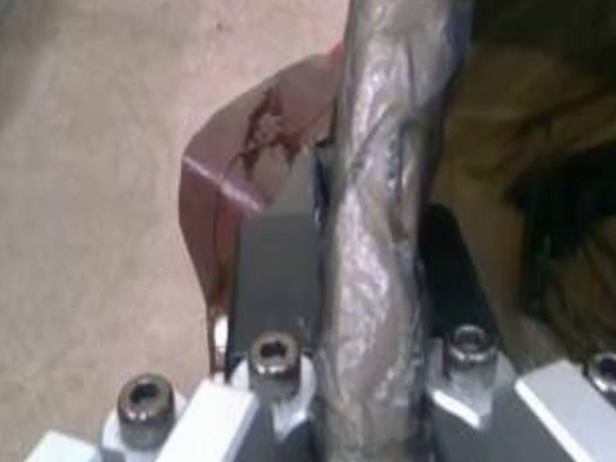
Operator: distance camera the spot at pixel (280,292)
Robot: 11.6 centimeters
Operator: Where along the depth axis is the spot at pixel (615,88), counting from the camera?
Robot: 20.5 centimeters
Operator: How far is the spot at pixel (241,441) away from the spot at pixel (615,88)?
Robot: 16.4 centimeters
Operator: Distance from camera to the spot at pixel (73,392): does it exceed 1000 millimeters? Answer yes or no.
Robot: no
